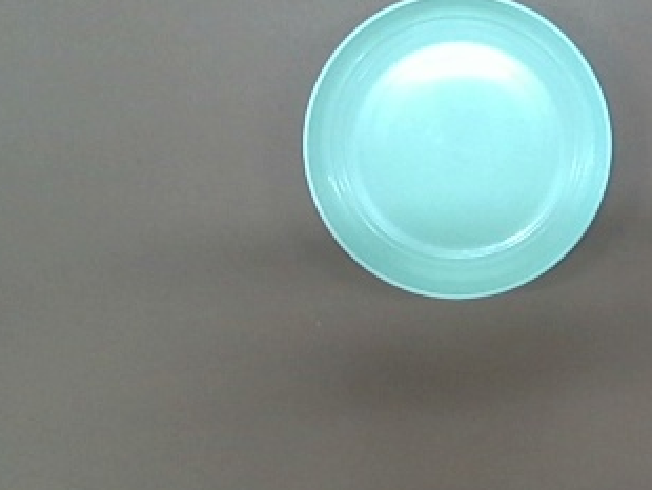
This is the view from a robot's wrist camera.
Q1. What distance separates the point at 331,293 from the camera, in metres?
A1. I'd say 0.575 m.

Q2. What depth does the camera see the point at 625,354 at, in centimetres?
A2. I'd say 54.7 cm.

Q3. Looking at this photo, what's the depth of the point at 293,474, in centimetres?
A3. 60.8 cm or so.

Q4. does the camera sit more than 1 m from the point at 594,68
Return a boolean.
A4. false

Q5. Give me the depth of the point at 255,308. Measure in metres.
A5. Its depth is about 0.587 m.

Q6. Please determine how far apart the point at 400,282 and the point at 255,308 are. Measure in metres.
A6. Just about 0.110 m.

